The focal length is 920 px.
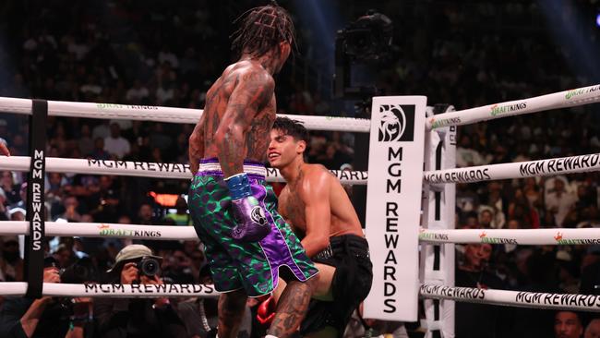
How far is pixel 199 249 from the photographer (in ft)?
25.4

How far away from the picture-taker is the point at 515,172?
14.7 feet

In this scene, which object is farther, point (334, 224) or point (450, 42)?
point (450, 42)

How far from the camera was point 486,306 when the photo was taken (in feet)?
19.9

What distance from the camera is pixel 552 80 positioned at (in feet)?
53.9

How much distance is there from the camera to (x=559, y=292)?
5.62 metres

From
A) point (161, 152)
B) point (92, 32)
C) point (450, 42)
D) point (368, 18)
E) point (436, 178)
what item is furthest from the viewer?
point (450, 42)

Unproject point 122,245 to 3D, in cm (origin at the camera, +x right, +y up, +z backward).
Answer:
(-162, -69, -842)

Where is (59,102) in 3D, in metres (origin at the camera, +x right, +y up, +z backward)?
(-1.22, 0.33, -4.68)

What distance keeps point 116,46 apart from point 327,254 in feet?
34.0

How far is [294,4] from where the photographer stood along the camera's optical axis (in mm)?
15930

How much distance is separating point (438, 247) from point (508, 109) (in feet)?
3.19

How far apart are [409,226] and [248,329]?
112 cm

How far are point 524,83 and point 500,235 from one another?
12.2 meters

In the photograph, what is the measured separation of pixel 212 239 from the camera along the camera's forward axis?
3.65 m

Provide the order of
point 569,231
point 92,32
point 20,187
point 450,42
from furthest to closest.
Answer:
point 450,42, point 92,32, point 20,187, point 569,231

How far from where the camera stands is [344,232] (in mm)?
4695

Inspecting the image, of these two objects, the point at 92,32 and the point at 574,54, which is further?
the point at 574,54

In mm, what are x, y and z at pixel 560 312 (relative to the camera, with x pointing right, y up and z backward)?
(1577, -868, -5582)

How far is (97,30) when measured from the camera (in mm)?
14562

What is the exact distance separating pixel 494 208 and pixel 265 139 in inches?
266

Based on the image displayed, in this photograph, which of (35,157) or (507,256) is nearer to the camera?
(35,157)

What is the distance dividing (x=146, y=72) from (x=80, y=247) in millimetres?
7041
